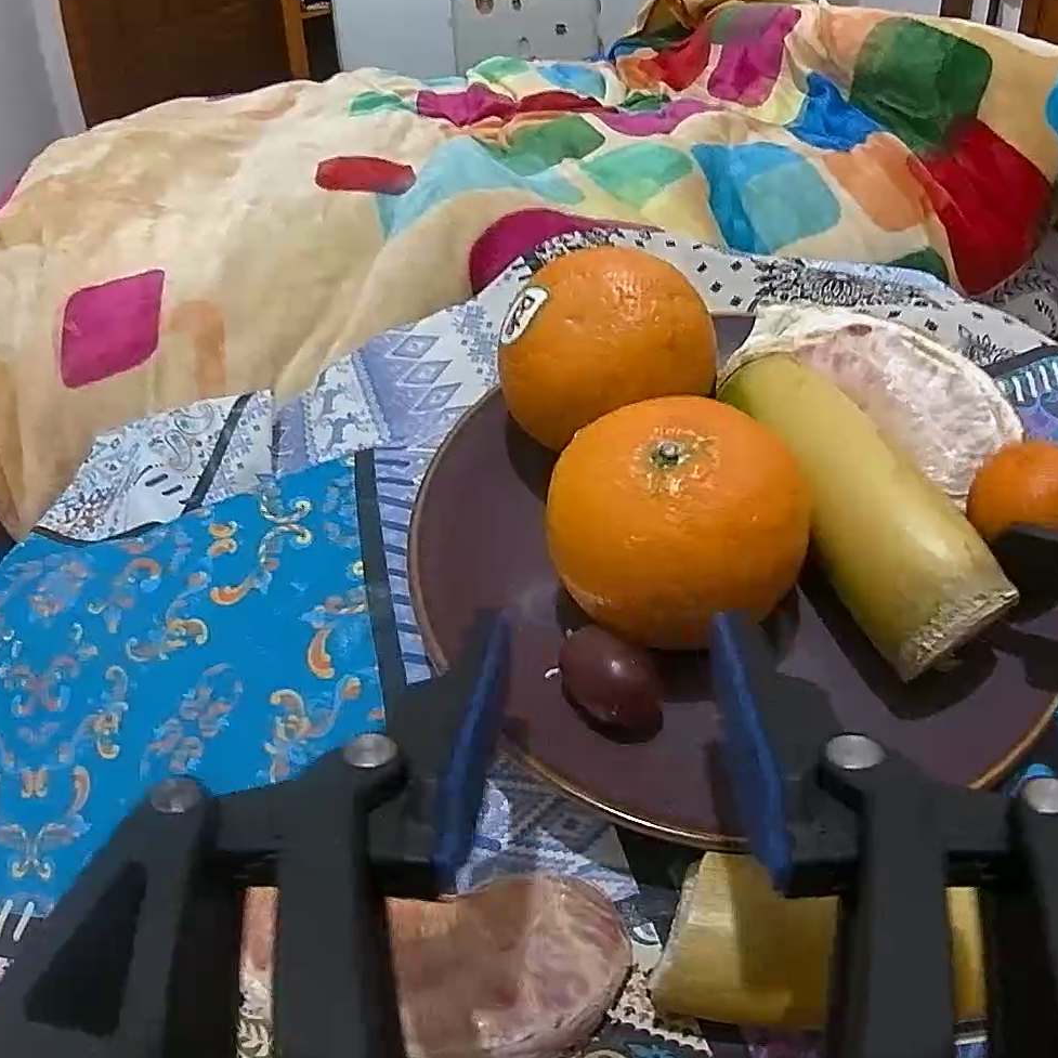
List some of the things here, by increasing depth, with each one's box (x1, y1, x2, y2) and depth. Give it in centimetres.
- yellow-green sugarcane piece: [718, 354, 1018, 680]; 13.9 cm
- dark red date: [559, 626, 664, 741]; 13.9 cm
- orange fruit: [546, 396, 810, 649]; 14.0 cm
- orange fruit: [499, 246, 717, 450]; 18.1 cm

